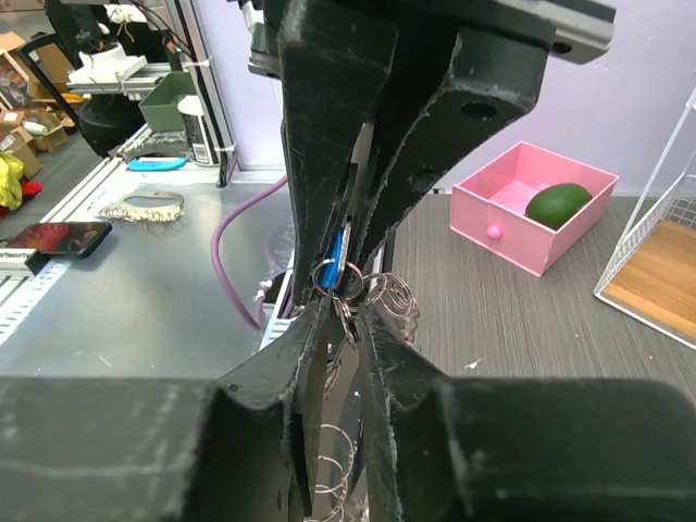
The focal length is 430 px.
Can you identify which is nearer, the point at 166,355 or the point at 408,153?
the point at 408,153

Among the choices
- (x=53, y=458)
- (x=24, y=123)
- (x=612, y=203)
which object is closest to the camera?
(x=53, y=458)

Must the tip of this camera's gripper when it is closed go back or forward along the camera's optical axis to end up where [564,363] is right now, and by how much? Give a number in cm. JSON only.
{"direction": "forward", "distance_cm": 30.4}

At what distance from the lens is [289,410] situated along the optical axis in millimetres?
60

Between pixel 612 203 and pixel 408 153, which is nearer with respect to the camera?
pixel 408 153

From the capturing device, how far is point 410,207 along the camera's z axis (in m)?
0.13

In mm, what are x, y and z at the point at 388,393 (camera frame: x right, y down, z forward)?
(6, 21, 69)

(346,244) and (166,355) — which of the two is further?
(166,355)

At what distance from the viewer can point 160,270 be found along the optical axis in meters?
0.61

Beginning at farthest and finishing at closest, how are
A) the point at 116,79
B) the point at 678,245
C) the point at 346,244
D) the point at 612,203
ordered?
the point at 116,79
the point at 612,203
the point at 678,245
the point at 346,244

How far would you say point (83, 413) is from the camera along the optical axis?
33mm

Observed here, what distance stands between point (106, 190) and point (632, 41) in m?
0.87

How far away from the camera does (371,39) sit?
3.24 inches

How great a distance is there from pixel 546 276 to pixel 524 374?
0.507 ft

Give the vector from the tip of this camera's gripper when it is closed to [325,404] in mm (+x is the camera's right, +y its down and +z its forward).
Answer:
(-22, 130, 289)

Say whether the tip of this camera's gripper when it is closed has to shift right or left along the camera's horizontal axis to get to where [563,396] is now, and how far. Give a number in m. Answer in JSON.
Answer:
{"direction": "right", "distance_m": 0.020}

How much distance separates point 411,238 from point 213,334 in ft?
0.99

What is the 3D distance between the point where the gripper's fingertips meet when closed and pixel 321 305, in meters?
0.01

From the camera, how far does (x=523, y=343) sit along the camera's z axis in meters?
0.48

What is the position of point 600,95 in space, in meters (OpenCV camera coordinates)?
(0.367, -0.242, 0.615)

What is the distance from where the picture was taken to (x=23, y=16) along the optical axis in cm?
385.4

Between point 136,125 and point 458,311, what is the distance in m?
1.27

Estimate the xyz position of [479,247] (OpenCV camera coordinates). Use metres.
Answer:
(0.181, -0.018, 0.594)

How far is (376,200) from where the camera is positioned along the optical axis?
0.13 meters

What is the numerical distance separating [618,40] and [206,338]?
0.66 m

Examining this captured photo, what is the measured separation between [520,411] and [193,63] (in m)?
0.74

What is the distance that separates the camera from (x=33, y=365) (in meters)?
0.50
